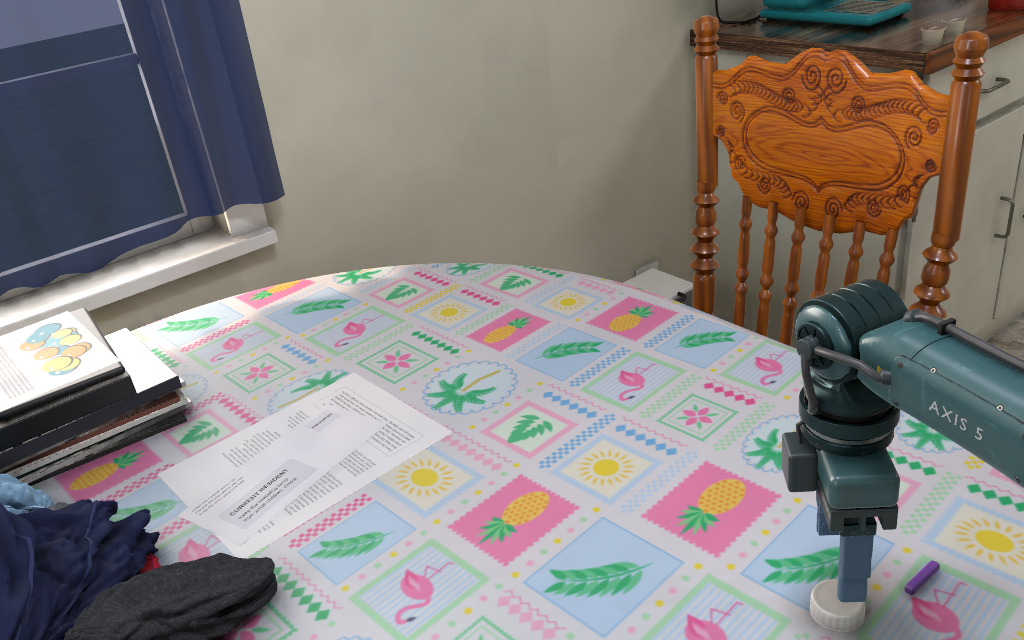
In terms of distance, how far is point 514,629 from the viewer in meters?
0.767

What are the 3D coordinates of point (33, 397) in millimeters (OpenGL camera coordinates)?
(-562, -91, -1026)

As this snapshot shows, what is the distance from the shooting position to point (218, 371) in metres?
1.231

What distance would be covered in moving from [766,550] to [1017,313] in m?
2.099

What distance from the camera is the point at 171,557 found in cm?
90.1

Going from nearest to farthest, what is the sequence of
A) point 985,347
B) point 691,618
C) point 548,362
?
point 985,347 < point 691,618 < point 548,362

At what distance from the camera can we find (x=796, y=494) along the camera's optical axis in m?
0.875

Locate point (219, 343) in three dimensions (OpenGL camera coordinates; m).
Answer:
(-0.437, -0.035, -1.305)

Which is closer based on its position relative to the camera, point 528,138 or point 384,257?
point 384,257

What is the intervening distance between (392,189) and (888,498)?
1314mm

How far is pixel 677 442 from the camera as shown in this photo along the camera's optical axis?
97.0 centimetres

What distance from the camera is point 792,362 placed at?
1.083 meters

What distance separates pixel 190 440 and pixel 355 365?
0.234m

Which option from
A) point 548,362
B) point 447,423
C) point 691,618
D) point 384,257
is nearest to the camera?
point 691,618

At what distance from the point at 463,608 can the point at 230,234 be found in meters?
0.998

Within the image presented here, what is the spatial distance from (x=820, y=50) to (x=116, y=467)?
113.4cm

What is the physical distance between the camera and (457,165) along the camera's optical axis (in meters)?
1.841

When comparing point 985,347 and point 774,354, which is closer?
point 985,347

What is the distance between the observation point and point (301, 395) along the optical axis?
3.770ft

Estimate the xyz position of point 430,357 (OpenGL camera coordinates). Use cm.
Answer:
(-11.2, -5.1, -119.6)

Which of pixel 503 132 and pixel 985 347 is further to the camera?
pixel 503 132

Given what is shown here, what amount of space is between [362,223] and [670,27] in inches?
36.31

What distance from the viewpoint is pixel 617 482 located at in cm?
92.3
